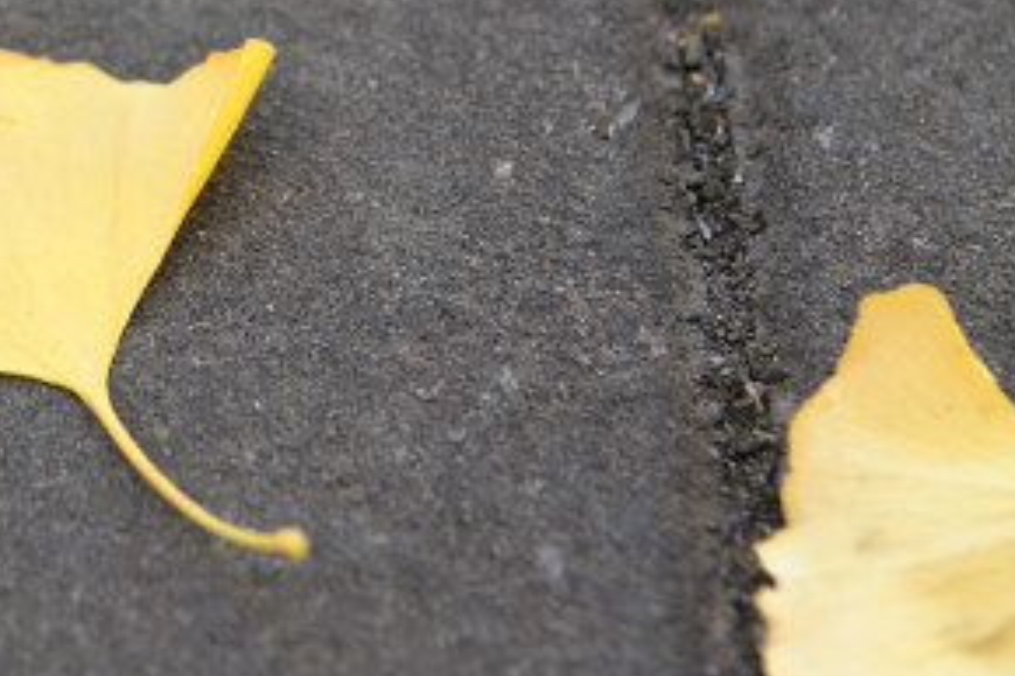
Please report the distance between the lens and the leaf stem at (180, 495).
14.0 inches
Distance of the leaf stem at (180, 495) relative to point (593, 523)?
1.7 inches
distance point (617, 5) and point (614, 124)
0.8 inches
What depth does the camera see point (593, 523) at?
13.9 inches
